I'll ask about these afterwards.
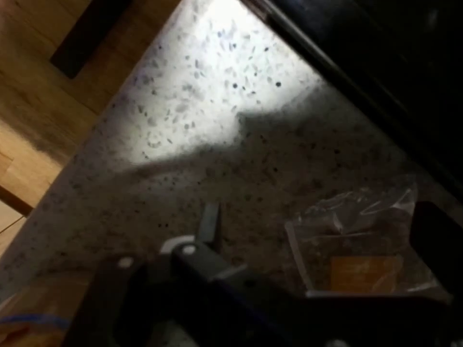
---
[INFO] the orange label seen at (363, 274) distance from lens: 20 cm.
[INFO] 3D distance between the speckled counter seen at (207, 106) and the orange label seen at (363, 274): 13 cm.
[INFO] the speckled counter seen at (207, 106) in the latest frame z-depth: 18 cm.
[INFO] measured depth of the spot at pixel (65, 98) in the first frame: 104 cm.
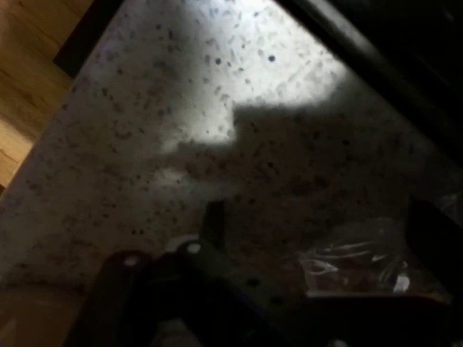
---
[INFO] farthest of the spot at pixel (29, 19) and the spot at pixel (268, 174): The spot at pixel (29, 19).
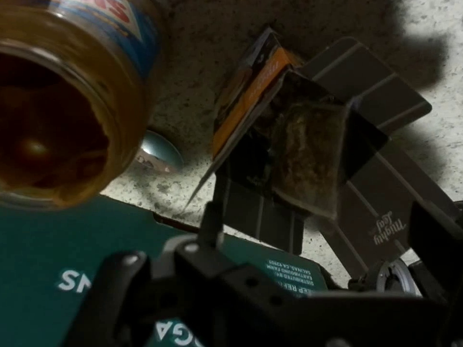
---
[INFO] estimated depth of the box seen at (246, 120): 22 cm.
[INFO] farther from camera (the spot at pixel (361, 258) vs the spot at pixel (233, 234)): The spot at pixel (233, 234).
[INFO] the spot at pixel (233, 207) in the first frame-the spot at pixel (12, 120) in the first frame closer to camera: The spot at pixel (233, 207) in the first frame.
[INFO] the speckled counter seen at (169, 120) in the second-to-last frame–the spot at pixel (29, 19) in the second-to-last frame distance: 102 cm.
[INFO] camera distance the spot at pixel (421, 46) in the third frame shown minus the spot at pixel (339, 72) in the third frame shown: 13 cm.
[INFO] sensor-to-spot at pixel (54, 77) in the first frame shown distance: 102 cm.
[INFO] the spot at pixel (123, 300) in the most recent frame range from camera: 9 cm.
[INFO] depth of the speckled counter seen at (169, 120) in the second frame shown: 15 cm.
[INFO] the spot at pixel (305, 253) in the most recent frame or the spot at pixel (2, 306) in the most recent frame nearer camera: The spot at pixel (2, 306) in the most recent frame.
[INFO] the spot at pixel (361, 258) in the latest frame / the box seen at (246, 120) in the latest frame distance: 13 cm.
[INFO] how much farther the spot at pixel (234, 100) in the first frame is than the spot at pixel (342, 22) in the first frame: 5 cm.
